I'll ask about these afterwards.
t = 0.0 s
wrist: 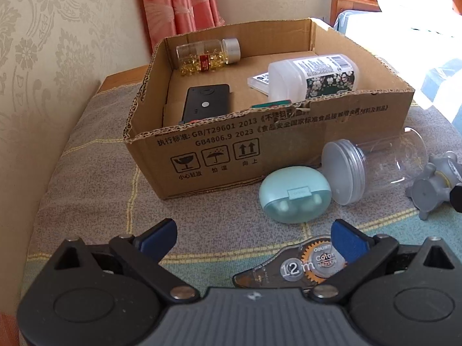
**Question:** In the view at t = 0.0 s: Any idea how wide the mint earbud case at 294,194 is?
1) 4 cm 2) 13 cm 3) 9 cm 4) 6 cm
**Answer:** 4

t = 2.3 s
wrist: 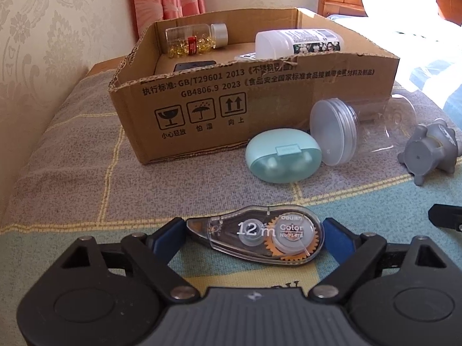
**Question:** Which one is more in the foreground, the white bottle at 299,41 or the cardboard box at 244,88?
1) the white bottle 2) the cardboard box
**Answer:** 2

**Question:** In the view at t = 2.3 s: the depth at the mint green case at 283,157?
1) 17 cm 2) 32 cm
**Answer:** 1

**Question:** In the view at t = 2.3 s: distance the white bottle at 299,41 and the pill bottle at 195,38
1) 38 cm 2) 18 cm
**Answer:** 2

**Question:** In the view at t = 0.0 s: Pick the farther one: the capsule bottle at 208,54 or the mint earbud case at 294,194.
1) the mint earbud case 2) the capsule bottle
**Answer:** 2

